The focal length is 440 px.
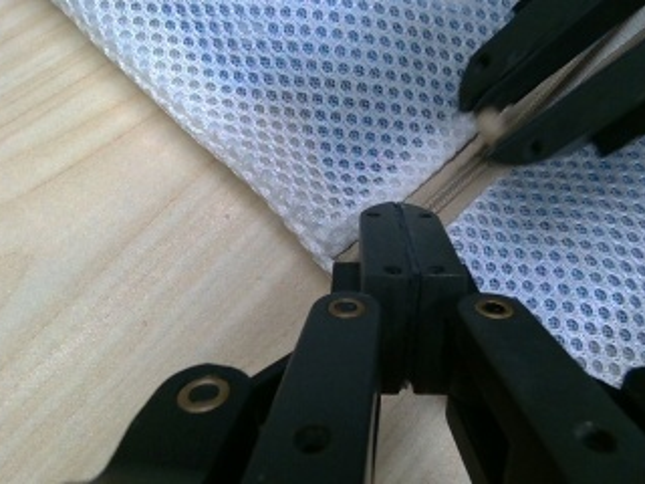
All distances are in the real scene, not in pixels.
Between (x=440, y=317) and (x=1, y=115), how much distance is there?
4.96 inches

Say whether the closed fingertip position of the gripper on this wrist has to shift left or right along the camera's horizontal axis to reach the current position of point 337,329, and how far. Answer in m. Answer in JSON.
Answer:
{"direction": "left", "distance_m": 0.018}

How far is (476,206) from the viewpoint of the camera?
0.110 meters

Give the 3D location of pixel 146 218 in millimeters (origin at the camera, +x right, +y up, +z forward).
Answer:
(-45, 6, 117)

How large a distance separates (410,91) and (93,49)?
0.093m

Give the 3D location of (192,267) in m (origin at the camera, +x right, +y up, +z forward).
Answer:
(-0.032, -0.006, 0.113)

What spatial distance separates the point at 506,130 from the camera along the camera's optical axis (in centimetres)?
9.8

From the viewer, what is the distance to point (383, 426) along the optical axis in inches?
4.03

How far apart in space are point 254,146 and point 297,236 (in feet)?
0.089

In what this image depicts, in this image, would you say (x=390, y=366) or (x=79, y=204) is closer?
(x=390, y=366)

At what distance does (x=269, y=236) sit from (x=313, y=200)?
15 millimetres

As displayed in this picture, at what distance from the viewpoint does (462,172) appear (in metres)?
0.120

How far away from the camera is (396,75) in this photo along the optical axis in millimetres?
123

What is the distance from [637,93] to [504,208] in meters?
0.047

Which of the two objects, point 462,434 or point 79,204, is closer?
point 462,434

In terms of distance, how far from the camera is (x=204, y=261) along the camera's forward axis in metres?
0.114

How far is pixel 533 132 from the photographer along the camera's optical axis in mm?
84

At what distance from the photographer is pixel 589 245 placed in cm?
10.5

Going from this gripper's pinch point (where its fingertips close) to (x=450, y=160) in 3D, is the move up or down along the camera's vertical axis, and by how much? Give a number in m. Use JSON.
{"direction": "up", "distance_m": 0.025}

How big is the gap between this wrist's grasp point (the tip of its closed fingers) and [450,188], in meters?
0.023

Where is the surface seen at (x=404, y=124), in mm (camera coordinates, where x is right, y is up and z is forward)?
(23, 33, 121)

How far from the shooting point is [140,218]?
0.117m

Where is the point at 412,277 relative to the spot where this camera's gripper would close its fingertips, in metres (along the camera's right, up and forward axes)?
(-0.005, -0.004, -0.035)

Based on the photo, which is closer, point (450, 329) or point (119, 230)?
point (450, 329)

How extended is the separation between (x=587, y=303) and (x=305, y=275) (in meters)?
0.068
